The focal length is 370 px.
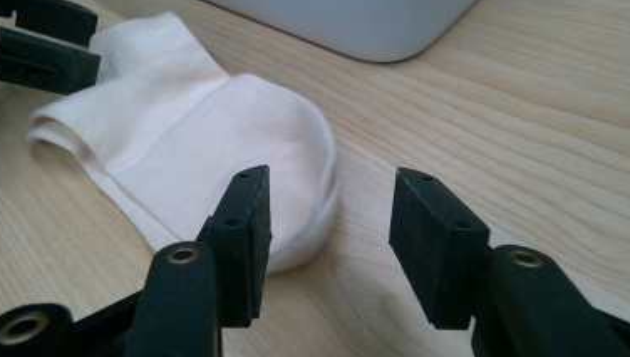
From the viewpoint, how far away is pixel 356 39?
7.17 inches

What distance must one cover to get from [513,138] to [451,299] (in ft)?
0.338

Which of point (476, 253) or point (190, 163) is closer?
point (476, 253)

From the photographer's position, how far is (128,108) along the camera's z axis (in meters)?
0.177

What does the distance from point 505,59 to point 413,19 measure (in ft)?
0.171

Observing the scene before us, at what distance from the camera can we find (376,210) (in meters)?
0.142

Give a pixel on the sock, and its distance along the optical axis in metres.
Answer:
(201, 134), 0.165 metres

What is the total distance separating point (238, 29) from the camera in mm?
229

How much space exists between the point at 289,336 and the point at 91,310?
3.03 inches

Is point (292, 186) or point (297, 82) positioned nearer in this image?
point (292, 186)

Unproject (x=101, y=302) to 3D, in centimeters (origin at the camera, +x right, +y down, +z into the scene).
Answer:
(-8.2, 4.7, 13.5)

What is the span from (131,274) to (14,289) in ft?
0.170

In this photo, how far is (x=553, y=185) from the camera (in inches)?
5.42

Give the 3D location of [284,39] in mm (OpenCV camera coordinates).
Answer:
(-18, -82, 216)

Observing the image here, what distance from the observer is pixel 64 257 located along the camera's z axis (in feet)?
0.492

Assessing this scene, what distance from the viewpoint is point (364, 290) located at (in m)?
0.124

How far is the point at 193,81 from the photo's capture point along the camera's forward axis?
190 millimetres

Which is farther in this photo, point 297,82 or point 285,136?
point 297,82
